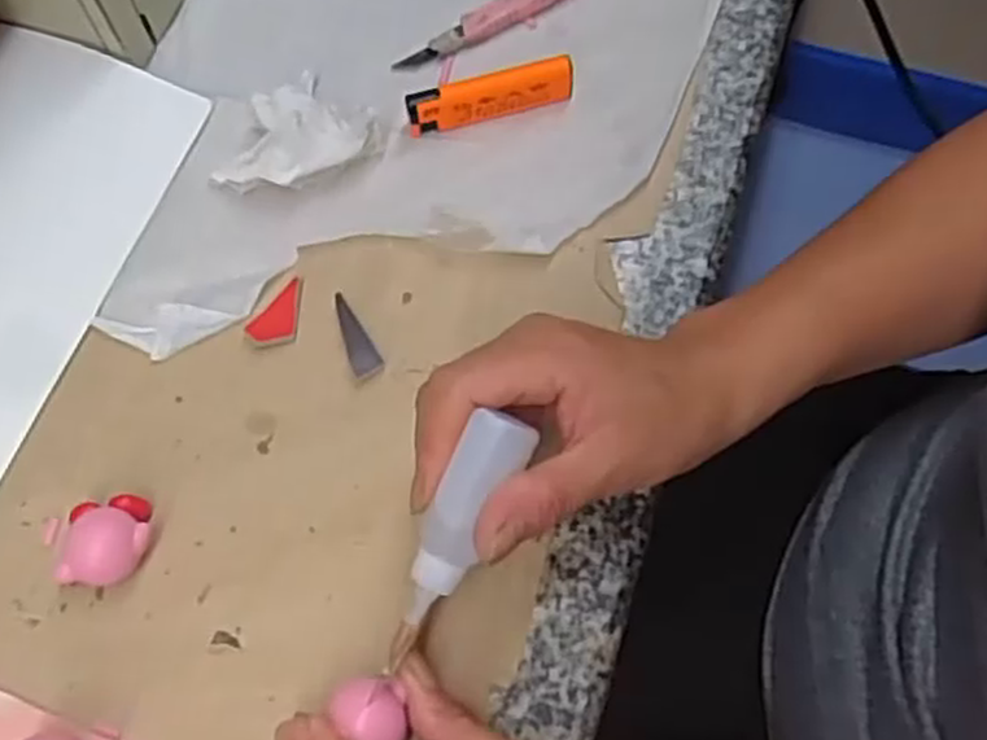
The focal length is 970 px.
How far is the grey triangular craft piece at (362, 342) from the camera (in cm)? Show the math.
Endpoints: (336, 292), (371, 379)
Physical size ≈ 4.1 cm
Size in the image = √((371 − 336)² + (379 − 292)²) = 94 px
Distance from the camera = focal length × physical size / size in the image = 970 × 4.1 / 94 = 42.3 cm
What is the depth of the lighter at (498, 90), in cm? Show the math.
Endpoints: (406, 116), (573, 74)
Physical size ≈ 8.3 cm
Size in the image = √((573 − 406)² + (116 − 74)²) = 172 px
Distance from the camera = focal length × physical size / size in the image = 970 × 8.3 / 172 = 46.8 cm
